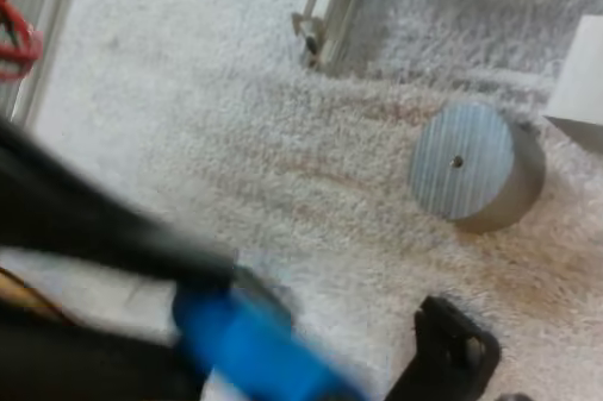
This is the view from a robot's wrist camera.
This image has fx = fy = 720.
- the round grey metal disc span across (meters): 0.056
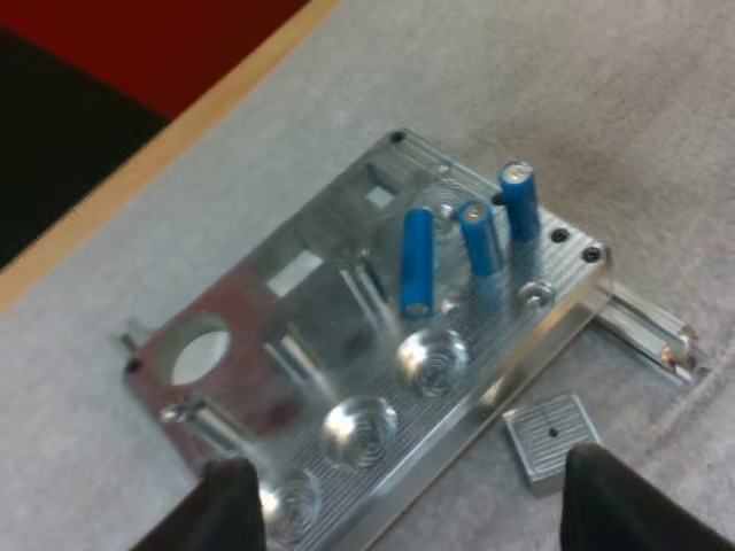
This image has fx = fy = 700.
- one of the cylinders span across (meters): 0.017
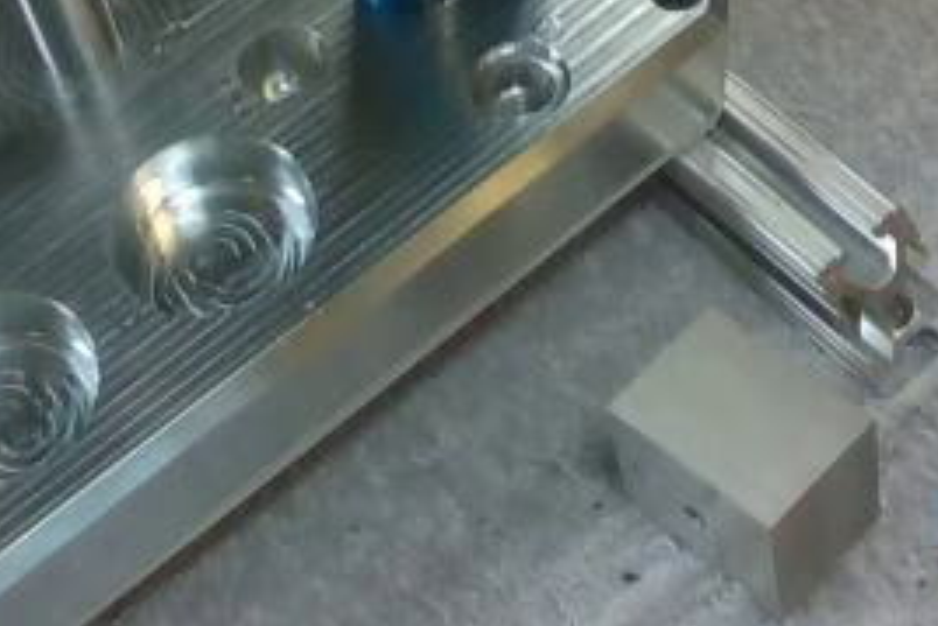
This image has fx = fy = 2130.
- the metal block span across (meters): 0.034
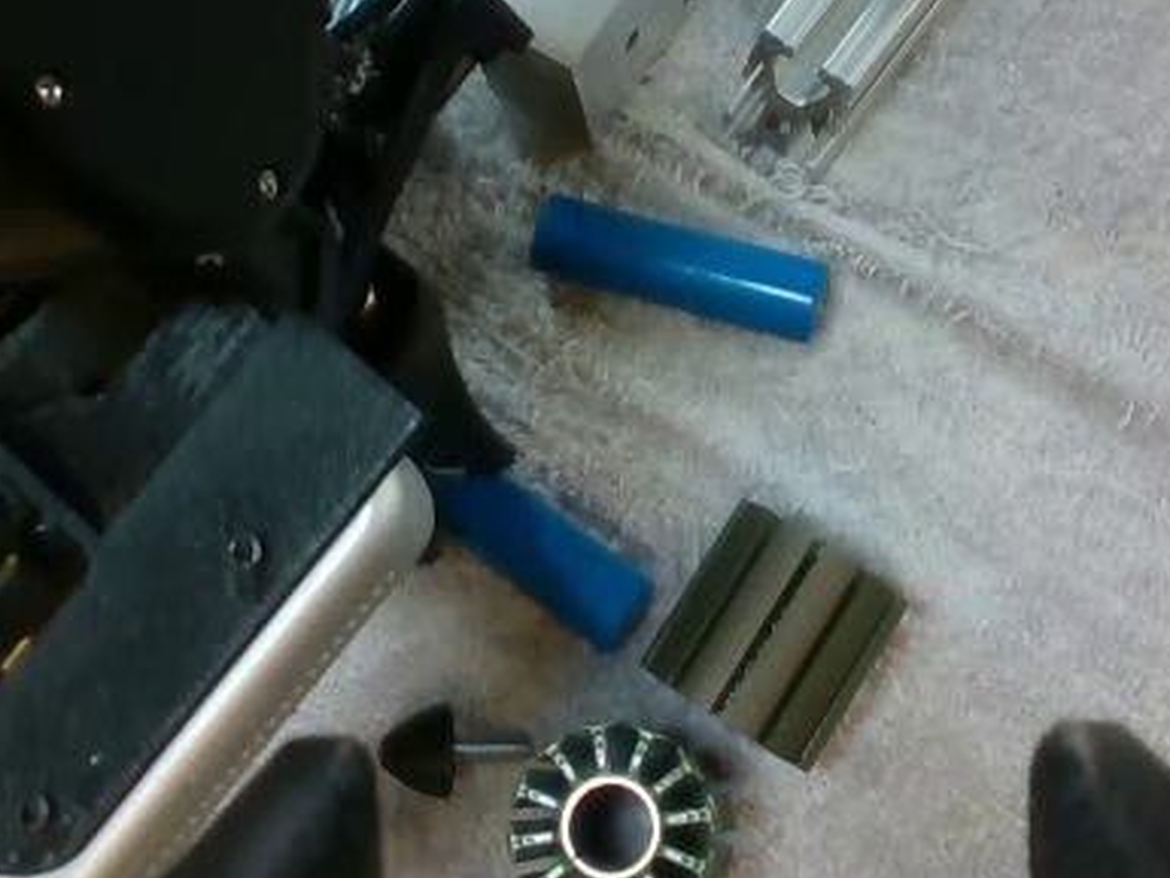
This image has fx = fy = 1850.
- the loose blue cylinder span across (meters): 0.019
